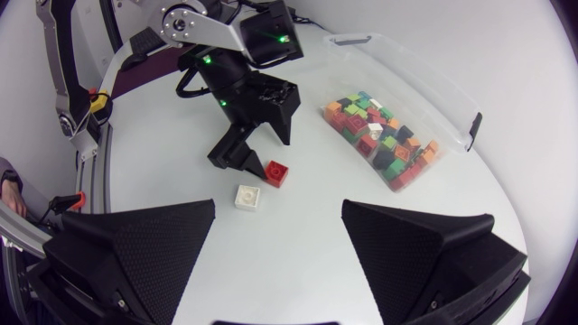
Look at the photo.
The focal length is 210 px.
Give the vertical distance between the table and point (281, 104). 6.5 inches
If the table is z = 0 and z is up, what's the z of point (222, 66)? 7.5 inches
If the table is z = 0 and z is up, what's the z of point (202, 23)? 9.7 inches
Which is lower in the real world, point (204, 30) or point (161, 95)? point (161, 95)
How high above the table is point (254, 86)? 6.4 inches
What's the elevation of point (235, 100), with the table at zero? 5.8 inches
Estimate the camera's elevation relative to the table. 11.8 inches
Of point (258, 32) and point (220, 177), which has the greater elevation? point (258, 32)
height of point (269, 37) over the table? 9.0 inches
